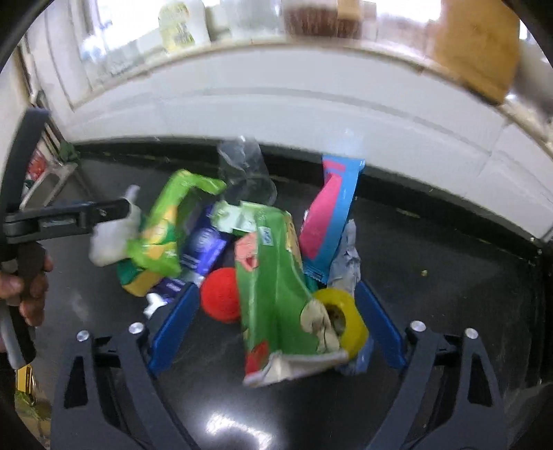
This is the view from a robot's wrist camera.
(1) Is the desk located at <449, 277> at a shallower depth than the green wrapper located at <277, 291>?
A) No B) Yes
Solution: A
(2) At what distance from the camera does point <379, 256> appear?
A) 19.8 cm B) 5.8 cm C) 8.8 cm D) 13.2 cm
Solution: A
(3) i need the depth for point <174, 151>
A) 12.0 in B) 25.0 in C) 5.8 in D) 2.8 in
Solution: A
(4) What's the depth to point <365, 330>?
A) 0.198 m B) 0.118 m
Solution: B
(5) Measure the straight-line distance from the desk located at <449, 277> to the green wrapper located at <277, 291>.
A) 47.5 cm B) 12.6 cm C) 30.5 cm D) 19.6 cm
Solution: D
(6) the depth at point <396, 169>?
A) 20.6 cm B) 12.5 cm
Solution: A
